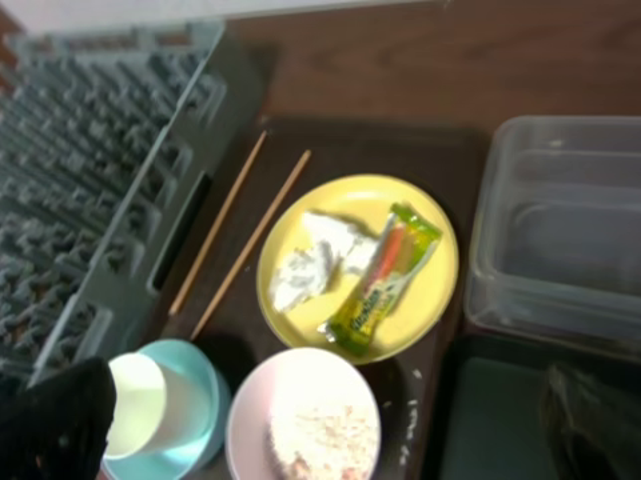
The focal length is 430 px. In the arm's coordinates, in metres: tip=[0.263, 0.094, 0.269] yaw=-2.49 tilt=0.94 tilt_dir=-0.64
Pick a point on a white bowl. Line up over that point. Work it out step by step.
White bowl: pixel (303, 375)
Going straight down, the gripper lands at: (449, 438)
Error right in the image ~ -0.105 m
Error up in the image ~ 0.045 m
Image right, in the arm's axes = (cos(yaw), sin(yaw)) = (cos(-2.49), sin(-2.49)) = (-0.795, -0.606)
Image up, in the arm's axes = (-sin(yaw), cos(yaw)) = (0.606, -0.795)
Move = error right * image right + error up * image up = -0.105 * (-0.795, -0.606) + 0.045 * (0.606, -0.795) = (0.111, 0.028) m
Target = tip + move = (0.263, 0.094) + (0.111, 0.028) = (0.374, 0.122) m
Distance to move = sqrt(0.111**2 + 0.028**2) = 0.114 m
Lined up to begin with (within 0.02 m)? 0.114 >= 0.02, so no
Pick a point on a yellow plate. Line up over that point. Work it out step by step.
Yellow plate: pixel (357, 198)
Going straight down, the gripper lands at: (449, 438)
Error right in the image ~ -0.066 m
Error up in the image ~ 0.222 m
Image right, in the arm's axes = (cos(yaw), sin(yaw)) = (cos(-2.49), sin(-2.49)) = (-0.795, -0.606)
Image up, in the arm's axes = (-sin(yaw), cos(yaw)) = (0.606, -0.795)
Move = error right * image right + error up * image up = -0.066 * (-0.795, -0.606) + 0.222 * (0.606, -0.795) = (0.187, -0.136) m
Target = tip + move = (0.263, 0.094) + (0.187, -0.136) = (0.450, -0.042) m
Distance to move = sqrt(0.187**2 + (-0.136)**2) = 0.231 m
Lined up to begin with (within 0.02 m)? 0.231 >= 0.02, so no
